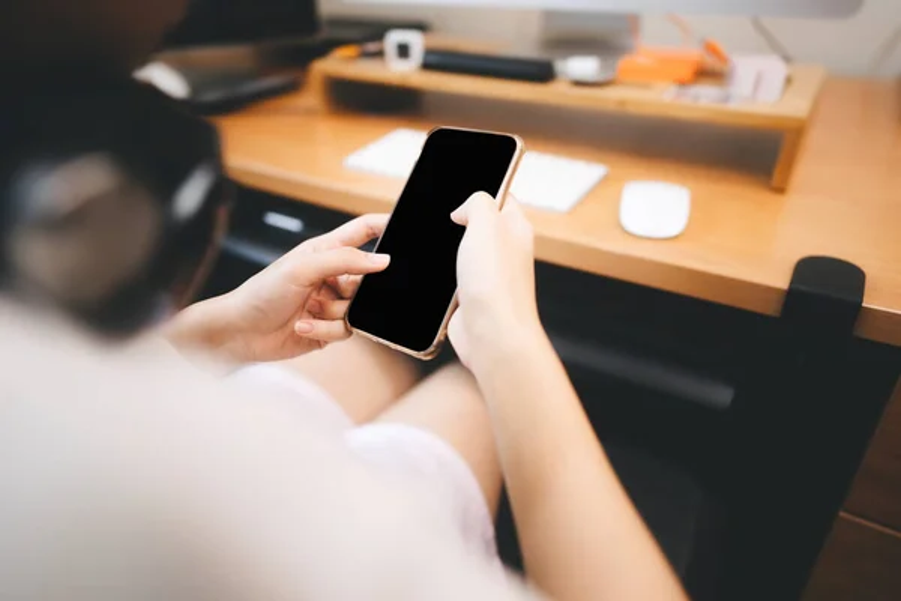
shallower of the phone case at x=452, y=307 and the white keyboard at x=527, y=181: phone case
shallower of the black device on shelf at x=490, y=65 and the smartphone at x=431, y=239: smartphone
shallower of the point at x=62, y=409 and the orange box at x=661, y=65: point at x=62, y=409
